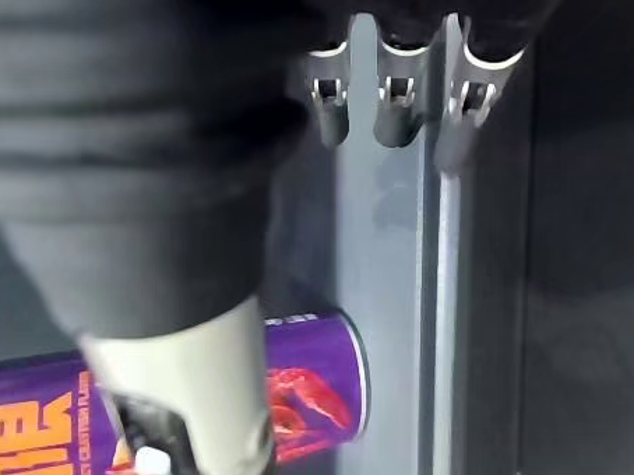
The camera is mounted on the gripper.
Estimate the camera's range to pixel [446, 129]. I need it in inches.

About 5.1 inches

What's the as-the-crow-flies distance from pixel [401, 299] to pixel [569, 358] in inches?

About 2.8 inches

whats closer to the camera pixel [78, 408] or pixel [175, 106]

Pixel [175, 106]

Could you estimate how far pixel [569, 358] is from the camera in inches?

About 6.6 inches

Camera distance of pixel [401, 299] in inches?

About 6.7 inches

what is distance of pixel [610, 329] to the camera
I need it in inches.

About 6.2 inches

i need the depth for pixel [630, 415]
I need it in inches.

About 6.1 inches

